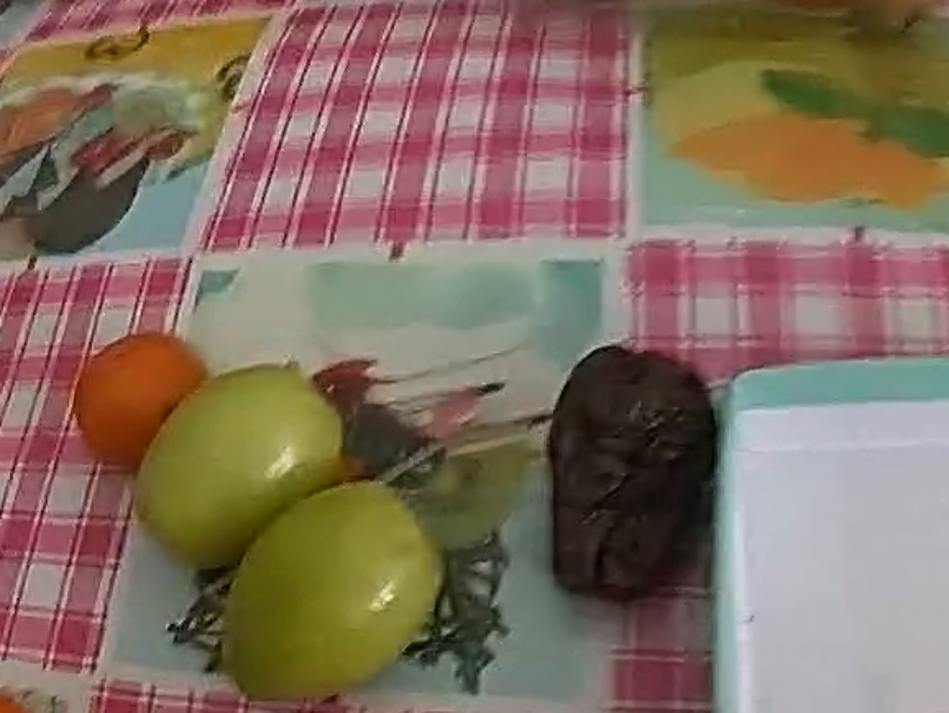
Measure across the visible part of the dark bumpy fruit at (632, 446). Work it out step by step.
Real span ≈ 5.2 cm
Edges: (632, 350), (632, 598)
Span in the image = 598 - 350 = 248 px
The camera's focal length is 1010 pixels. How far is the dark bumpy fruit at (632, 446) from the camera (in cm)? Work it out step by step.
Depth = focal length × real span / span in the image = 1010 × 5.2 / 248 = 21.2 cm
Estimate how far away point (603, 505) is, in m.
0.208
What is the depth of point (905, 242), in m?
0.246
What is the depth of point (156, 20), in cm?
35.0
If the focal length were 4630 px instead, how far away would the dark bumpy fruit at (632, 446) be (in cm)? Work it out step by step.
Depth = focal length × real span / span in the image = 4630 × 5.2 / 248 = 97.1 cm
